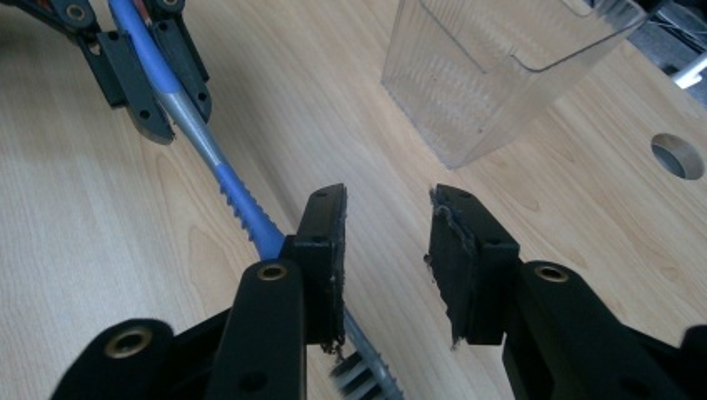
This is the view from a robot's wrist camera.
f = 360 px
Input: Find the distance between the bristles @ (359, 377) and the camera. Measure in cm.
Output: approximately 11.8 cm
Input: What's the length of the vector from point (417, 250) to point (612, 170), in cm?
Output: approximately 19.5 cm
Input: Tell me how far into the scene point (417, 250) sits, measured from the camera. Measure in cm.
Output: approximately 24.0 cm
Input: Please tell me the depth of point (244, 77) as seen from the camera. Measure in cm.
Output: approximately 28.1 cm
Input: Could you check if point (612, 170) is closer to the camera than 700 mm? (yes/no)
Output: yes
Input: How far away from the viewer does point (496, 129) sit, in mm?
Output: approximately 231 mm
